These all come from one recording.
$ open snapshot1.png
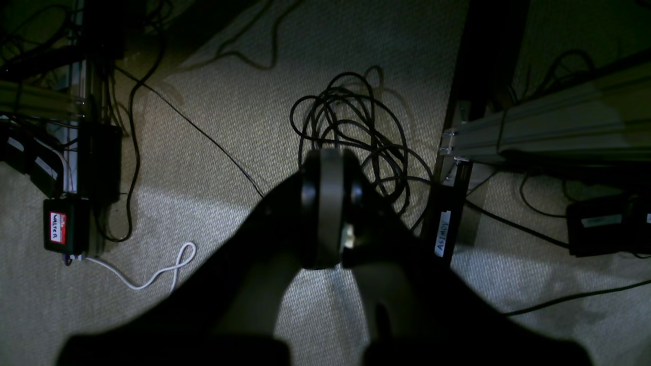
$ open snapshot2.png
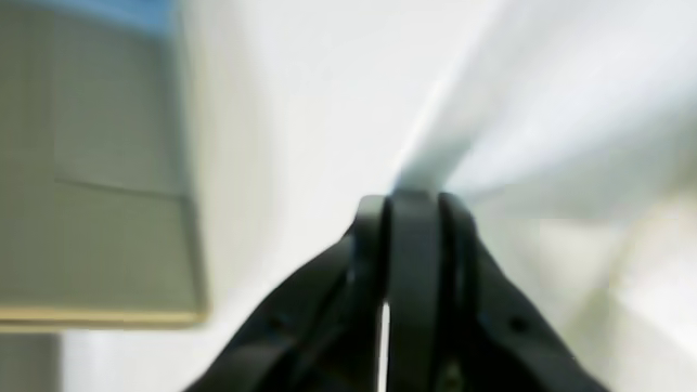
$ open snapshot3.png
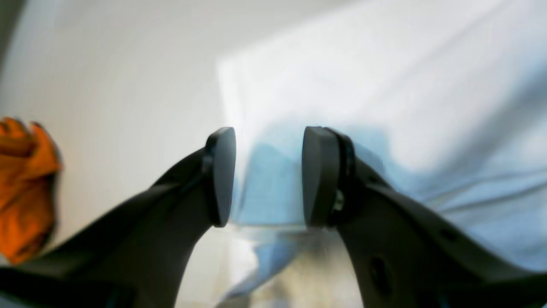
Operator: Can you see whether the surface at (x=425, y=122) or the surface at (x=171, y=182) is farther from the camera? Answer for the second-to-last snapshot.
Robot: The surface at (x=171, y=182).
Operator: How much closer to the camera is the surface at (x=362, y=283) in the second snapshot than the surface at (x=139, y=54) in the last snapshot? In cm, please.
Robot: 16.4 centimeters.
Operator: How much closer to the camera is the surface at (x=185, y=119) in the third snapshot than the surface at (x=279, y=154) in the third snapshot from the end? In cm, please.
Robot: 57.3 centimeters.
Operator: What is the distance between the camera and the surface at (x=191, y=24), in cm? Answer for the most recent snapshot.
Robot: 22.8 centimeters.
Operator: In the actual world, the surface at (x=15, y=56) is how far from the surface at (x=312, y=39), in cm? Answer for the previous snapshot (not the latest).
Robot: 26.1 centimeters.
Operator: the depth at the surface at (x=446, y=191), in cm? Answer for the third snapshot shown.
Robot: 12.4 centimeters.
